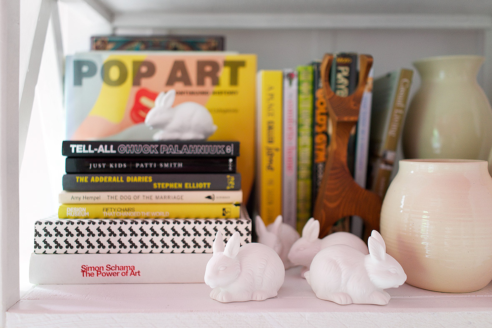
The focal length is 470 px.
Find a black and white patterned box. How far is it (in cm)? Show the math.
Pixel: (136, 234)
Edge pixels: (35, 237), (251, 233)
Size in the image = √((251 - 35)² + (237 - 233)²) = 216 px
Actual size ≈ 25.1 cm
Depth = focal length × actual size / size in the image = 470 × 25.1 / 216 = 54.6 cm
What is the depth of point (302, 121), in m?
0.671
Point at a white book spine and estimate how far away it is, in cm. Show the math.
Pixel: (151, 196)
Edge pixels: (58, 197), (241, 196)
Size in the image = √((241 - 58)² + (197 - 196)²) = 183 px
Actual size ≈ 22.0 cm
Depth = focal length × actual size / size in the image = 470 × 22.0 / 183 = 56.5 cm
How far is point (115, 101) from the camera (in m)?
0.698
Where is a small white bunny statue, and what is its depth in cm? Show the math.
Pixel: (355, 273)
Edge pixels: (305, 276), (404, 271)
Size in the image = √((404 - 305)² + (276 - 271)²) = 99 px
Actual size ≈ 10.2 cm
Depth = focal length × actual size / size in the image = 470 × 10.2 / 99 = 48.4 cm
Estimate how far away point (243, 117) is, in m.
0.704
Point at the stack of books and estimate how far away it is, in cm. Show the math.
Pixel: (140, 213)
Edge pixels: (36, 246), (238, 182)
Size in the image = √((238 - 36)² + (246 - 182)²) = 212 px
Actual size ≈ 25.4 cm
Depth = focal length × actual size / size in the image = 470 × 25.4 / 212 = 56.3 cm
